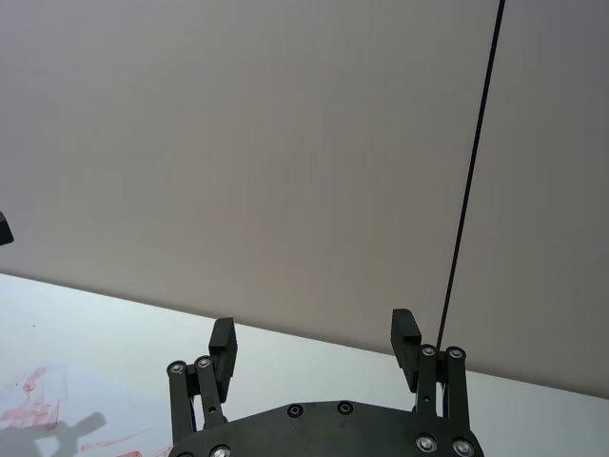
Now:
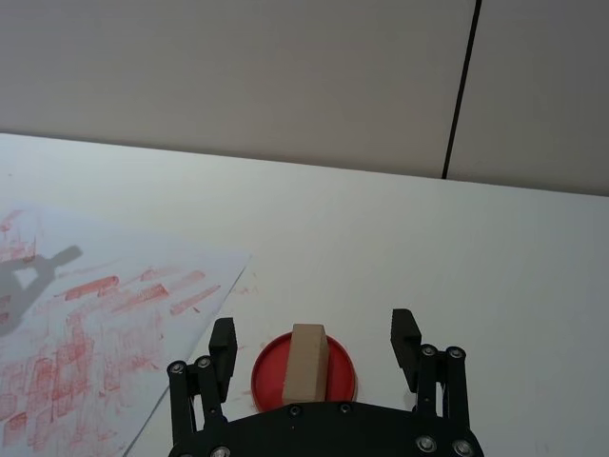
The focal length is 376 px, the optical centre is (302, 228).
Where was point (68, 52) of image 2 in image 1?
[122, 228]
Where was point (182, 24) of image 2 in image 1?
[226, 223]
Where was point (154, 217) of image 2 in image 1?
hidden
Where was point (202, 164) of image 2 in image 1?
hidden
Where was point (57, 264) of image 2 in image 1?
[80, 433]
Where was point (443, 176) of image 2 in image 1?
hidden
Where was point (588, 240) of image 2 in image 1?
[567, 439]
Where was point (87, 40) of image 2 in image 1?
[141, 222]
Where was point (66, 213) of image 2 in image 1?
[90, 375]
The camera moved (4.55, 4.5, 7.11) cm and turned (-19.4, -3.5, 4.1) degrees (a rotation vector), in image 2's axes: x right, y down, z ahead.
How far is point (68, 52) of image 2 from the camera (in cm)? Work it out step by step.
Same point in image 1: (122, 228)
Lens distortion: small
Without the rotation = (122, 228) rotated by (19.4, 3.5, -4.1) degrees = (137, 110)
Parallax in x = 137 - 68 = 69 px
Pixels from centre = 137 - 302 = -165 px
Depth = (focal length * move right - pixels from centre * move ahead) / parallax = (376 * 4.55 - (-165) * 7.11) / 69 = (1710.8 - (-1173.15)) / 69 = 2883.95 / 69 = 41.8 cm
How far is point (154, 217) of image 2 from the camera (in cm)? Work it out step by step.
Same point in image 1: hidden, so can't triangulate
Depth by eye ~ 37.3 cm
